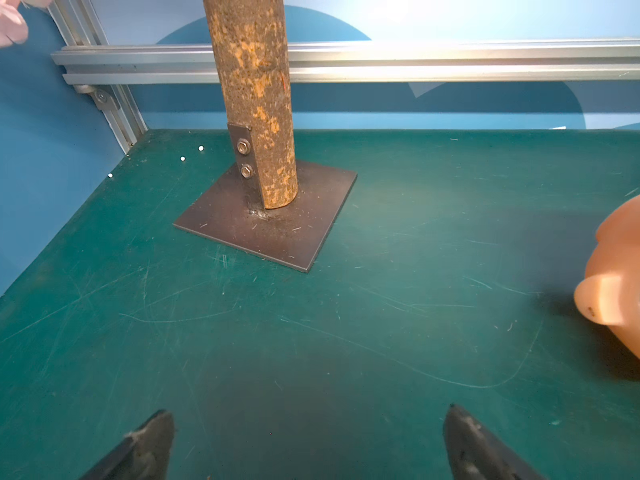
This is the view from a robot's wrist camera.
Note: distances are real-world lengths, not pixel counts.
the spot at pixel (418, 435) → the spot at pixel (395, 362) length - 3.8 cm
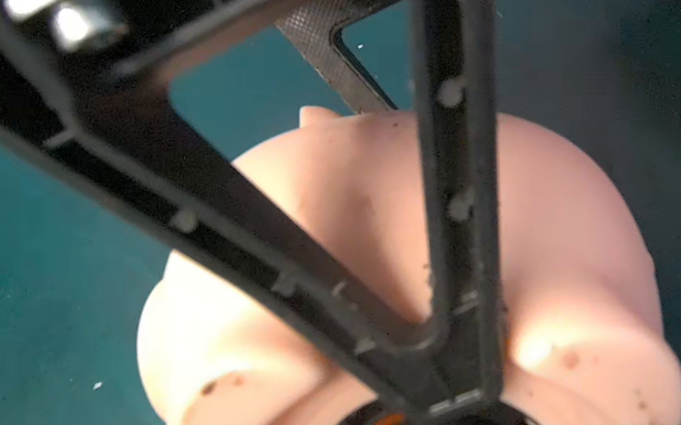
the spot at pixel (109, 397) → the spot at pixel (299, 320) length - 18.9 cm
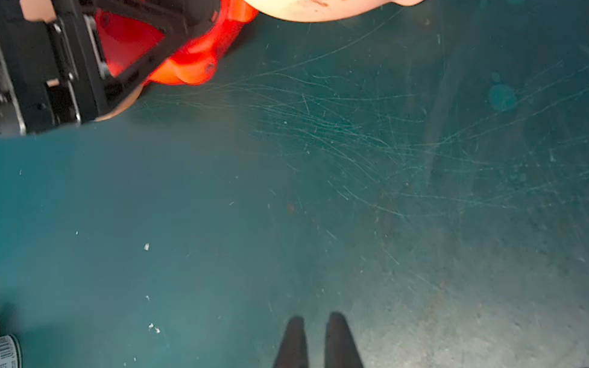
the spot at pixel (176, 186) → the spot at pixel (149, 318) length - 10.9 cm
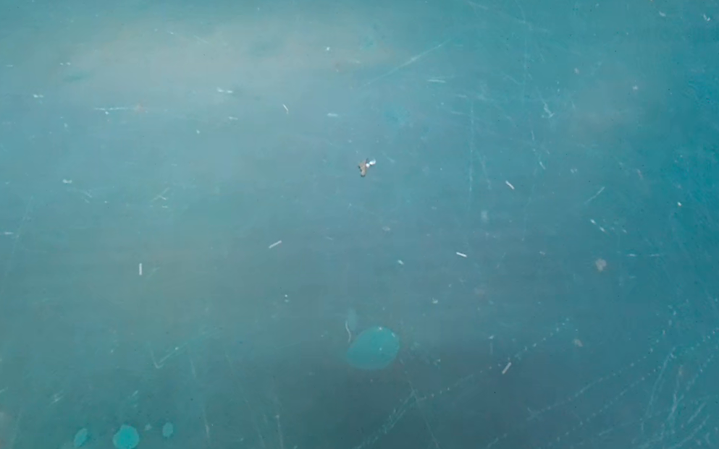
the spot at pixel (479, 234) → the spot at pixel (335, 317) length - 7.3 cm
